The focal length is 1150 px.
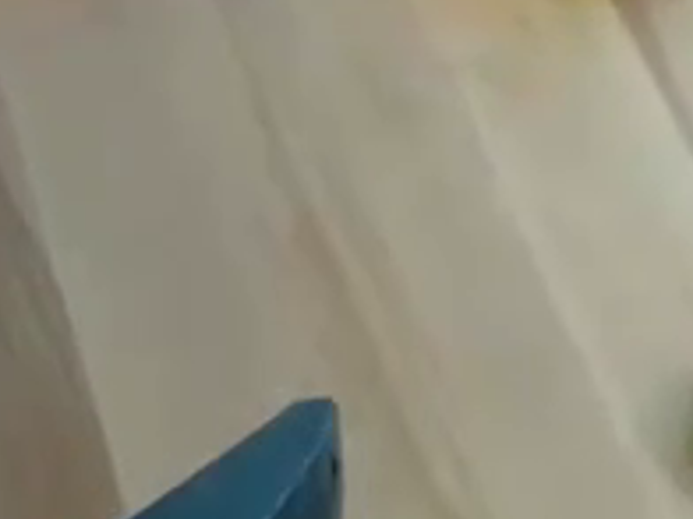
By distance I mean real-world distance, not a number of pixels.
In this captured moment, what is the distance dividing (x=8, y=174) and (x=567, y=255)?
0.154 m

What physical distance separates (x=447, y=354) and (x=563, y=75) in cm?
12.3

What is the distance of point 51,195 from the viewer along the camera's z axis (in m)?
0.272

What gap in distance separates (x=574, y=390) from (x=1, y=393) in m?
0.146

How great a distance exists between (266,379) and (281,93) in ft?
0.287

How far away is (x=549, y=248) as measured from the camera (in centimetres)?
32.9

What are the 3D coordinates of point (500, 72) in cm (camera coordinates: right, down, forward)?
(4.9, -5.9, 36.0)

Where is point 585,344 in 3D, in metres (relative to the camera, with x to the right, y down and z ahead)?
(0.067, 0.024, 0.315)

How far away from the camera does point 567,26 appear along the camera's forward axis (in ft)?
1.267

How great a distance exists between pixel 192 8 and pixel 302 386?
0.373ft

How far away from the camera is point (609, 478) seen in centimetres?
29.5

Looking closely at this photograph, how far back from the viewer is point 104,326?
0.853 ft

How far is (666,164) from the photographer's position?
0.370 meters

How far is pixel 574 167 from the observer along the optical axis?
0.351 m

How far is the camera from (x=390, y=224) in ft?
1.015

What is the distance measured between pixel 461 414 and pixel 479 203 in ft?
0.227

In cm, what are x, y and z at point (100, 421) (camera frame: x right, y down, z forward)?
(-5.1, 3.4, 24.8)

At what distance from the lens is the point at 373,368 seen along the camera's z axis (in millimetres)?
283
